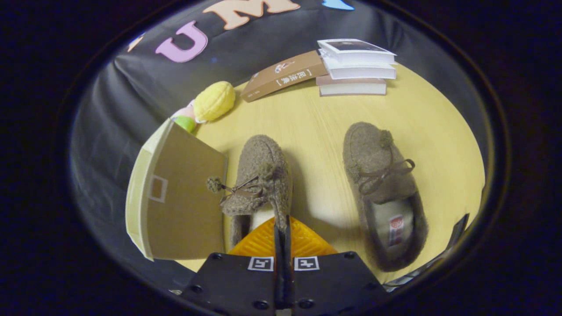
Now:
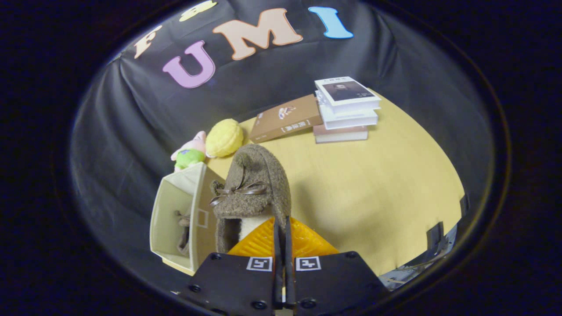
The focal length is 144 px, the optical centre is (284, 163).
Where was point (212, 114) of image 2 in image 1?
[205, 81]
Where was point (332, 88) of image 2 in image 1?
[337, 44]
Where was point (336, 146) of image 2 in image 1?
[346, 100]
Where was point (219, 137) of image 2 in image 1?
[206, 98]
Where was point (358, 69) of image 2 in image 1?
[366, 35]
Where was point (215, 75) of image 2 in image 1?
[208, 46]
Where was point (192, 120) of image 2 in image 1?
[186, 90]
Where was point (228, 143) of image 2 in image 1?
[215, 104]
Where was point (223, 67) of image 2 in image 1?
[215, 38]
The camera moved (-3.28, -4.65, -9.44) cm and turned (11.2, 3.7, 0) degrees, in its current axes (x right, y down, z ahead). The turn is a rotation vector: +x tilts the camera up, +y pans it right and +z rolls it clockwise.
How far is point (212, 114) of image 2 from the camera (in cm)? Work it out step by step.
Same point in image 1: (205, 81)
Lens distortion: too large to triangulate
Depth by eye ≈ 72.4 cm
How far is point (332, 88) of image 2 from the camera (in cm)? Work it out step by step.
Same point in image 1: (337, 44)
Lens distortion: too large to triangulate
Depth by eye ≈ 41.9 cm
